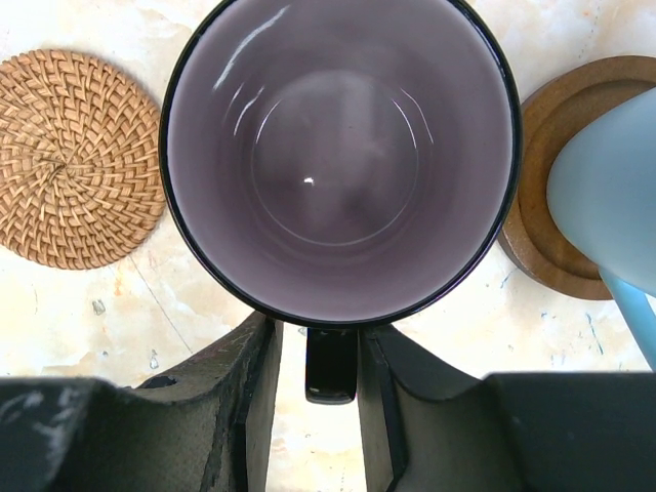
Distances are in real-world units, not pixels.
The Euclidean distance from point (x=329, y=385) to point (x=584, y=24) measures 0.191 m.
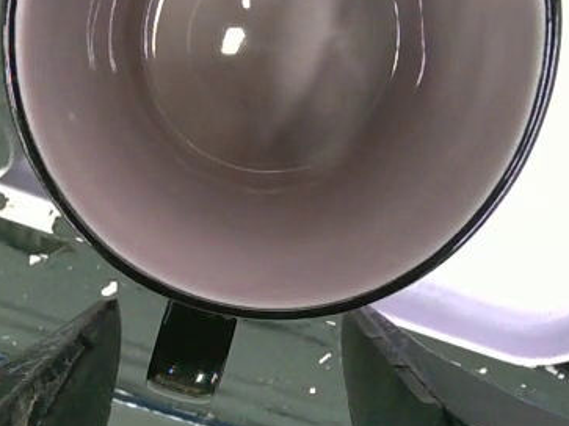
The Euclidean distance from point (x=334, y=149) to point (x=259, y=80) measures 0.027 m.
